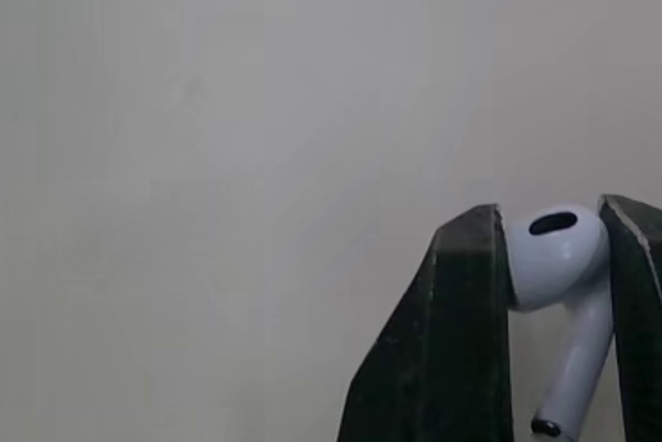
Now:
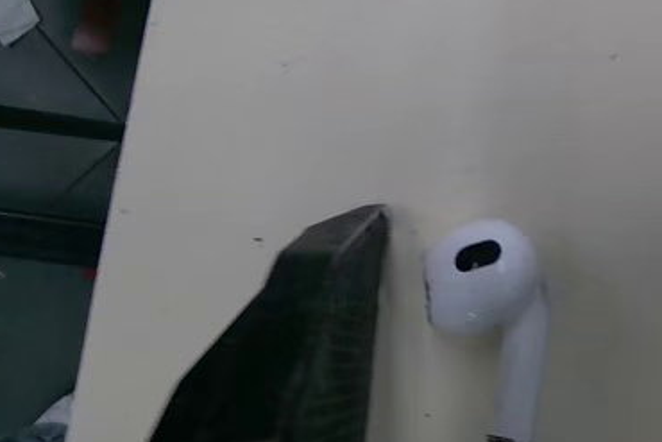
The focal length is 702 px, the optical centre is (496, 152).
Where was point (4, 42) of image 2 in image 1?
out of view
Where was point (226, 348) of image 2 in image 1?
on the gripper
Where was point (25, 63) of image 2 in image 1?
out of view
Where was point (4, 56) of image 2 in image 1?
out of view
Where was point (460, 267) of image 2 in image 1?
moved
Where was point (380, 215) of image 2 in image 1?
on the gripper
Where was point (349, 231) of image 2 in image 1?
on the gripper
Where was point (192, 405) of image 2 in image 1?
on the gripper
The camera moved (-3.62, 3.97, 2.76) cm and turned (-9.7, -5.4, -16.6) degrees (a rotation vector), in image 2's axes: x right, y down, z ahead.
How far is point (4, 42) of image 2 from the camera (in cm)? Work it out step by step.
In image 1: out of view, so can't triangulate
Depth: about 79.2 cm
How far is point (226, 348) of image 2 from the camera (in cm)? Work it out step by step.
In image 1: it moves with the camera, so can't triangulate
Depth: about 7.1 cm
